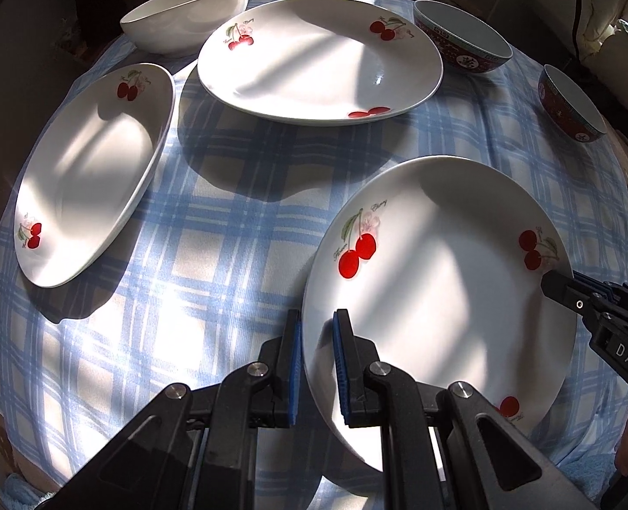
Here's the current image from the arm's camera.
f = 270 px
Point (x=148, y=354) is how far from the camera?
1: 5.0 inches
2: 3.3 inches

1

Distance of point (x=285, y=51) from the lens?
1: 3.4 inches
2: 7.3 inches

2

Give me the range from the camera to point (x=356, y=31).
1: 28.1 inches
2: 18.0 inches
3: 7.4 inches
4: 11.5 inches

3

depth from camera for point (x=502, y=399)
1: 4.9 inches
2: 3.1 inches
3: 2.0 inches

1

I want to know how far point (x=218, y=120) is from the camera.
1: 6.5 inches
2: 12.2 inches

1

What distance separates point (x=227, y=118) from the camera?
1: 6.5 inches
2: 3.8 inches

1

